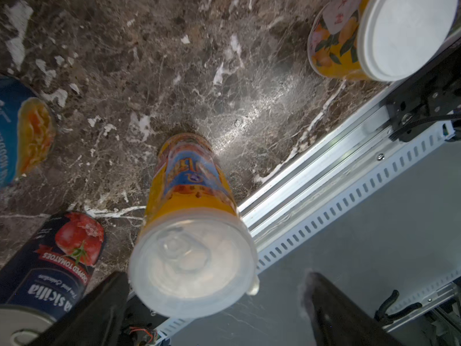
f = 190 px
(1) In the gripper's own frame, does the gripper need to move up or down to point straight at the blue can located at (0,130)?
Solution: up
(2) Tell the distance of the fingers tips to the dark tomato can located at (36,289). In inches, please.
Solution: 6.3 in
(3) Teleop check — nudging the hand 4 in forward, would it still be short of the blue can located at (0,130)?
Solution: no
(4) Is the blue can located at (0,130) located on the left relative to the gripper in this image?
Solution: yes
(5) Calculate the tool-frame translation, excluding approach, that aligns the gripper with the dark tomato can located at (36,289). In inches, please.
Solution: left 5.7 in and down 2.4 in
